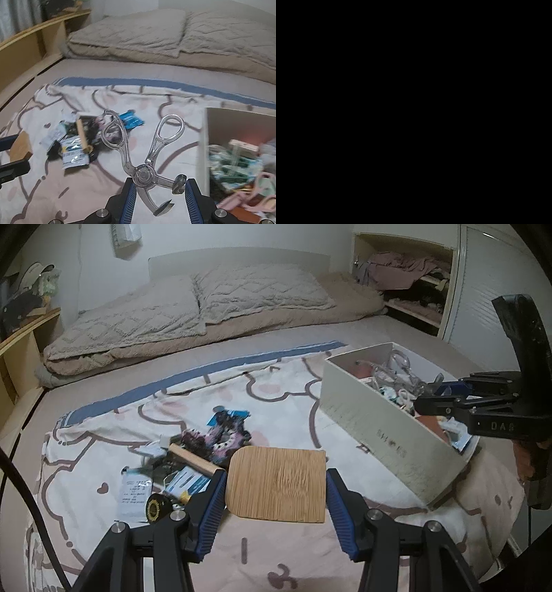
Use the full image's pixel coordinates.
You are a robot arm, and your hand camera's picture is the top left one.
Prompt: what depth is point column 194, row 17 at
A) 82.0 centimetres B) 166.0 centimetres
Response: A) 82.0 centimetres

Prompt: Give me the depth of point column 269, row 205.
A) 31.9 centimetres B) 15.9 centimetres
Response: B) 15.9 centimetres

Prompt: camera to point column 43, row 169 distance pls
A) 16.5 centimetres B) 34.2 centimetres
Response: B) 34.2 centimetres

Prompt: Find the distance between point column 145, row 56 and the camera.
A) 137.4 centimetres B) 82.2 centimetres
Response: B) 82.2 centimetres

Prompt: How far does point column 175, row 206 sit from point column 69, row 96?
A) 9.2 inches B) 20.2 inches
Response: B) 20.2 inches

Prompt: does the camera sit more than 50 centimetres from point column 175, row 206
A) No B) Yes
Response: A) No

